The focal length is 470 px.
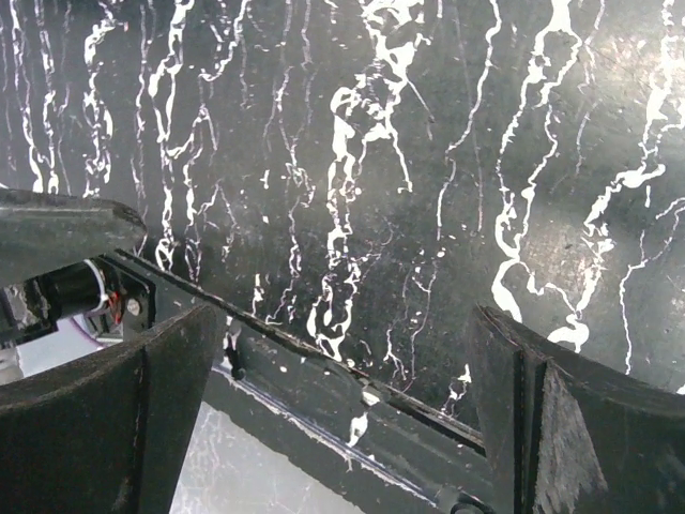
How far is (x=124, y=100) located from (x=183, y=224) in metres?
0.14

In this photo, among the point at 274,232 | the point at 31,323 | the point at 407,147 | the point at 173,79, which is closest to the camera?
the point at 407,147

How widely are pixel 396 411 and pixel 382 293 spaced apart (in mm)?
100

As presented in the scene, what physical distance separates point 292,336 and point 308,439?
3.97 inches

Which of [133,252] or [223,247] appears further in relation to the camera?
[133,252]

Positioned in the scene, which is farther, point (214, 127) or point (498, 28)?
point (214, 127)

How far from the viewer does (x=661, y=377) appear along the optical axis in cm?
25.7

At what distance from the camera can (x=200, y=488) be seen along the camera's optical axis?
0.56 m

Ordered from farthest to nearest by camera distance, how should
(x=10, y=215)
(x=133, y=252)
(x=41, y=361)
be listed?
(x=41, y=361), (x=133, y=252), (x=10, y=215)

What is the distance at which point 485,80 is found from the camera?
0.913 feet

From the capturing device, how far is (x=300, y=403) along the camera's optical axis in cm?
43.4

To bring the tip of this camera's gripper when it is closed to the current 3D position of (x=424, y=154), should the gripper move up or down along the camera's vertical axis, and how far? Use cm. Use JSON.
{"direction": "up", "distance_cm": 8.7}

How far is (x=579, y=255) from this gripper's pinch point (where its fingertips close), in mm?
187

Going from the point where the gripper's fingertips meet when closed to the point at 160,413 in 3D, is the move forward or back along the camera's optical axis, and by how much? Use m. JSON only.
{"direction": "back", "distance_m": 0.040}

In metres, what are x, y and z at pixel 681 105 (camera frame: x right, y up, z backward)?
(0.173, 0.077, -0.227)

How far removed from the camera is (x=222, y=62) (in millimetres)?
394

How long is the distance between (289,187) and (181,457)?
27.9 cm

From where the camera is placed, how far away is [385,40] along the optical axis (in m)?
0.31

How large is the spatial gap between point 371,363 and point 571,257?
0.573 feet

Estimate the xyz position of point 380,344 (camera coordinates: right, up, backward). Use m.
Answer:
(0.030, -0.069, -0.365)

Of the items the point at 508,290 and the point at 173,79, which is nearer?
the point at 508,290

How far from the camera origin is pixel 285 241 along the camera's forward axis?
1.303ft

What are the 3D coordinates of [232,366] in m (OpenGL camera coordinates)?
(-0.107, -0.108, -0.459)

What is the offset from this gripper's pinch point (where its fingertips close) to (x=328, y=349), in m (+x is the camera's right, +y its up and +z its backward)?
(-0.011, -0.060, -0.247)

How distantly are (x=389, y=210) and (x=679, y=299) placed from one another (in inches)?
7.30

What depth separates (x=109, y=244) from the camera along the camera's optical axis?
14.1 centimetres

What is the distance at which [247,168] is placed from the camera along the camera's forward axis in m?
0.40
